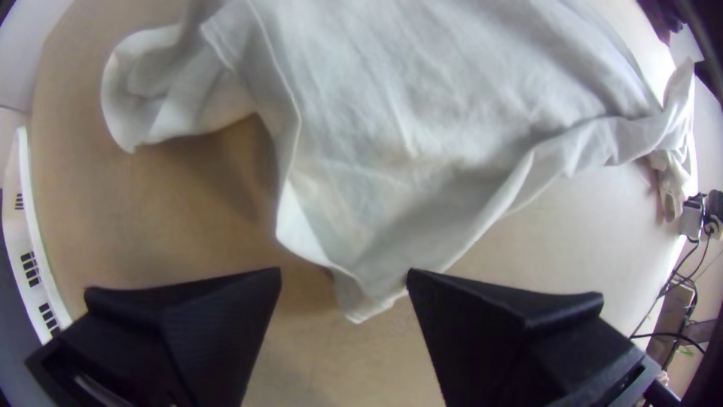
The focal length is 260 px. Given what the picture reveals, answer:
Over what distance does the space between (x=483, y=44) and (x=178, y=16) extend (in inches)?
7.66

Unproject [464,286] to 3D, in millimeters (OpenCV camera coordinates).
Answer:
(36, 23, 70)

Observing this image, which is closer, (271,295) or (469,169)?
(271,295)

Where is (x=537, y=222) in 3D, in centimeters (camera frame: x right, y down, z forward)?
(12.5, 0.9, 13.4)

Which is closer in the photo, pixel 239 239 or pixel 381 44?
pixel 381 44

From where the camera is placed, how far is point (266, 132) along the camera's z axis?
0.129m

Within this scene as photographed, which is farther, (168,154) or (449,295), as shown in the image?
(168,154)

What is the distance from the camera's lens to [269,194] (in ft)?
0.436

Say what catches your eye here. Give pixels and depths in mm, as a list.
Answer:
- t-shirt (422, 98): 103 mm

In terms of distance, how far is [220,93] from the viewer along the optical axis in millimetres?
114

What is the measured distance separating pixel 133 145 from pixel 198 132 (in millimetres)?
44

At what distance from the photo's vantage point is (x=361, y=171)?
11.7 centimetres

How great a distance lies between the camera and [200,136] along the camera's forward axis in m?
0.129

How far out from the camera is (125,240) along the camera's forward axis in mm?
137

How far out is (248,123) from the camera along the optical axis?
0.128 metres

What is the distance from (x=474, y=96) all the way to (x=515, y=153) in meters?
0.041

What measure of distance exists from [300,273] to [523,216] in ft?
0.455

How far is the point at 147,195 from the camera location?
0.438ft
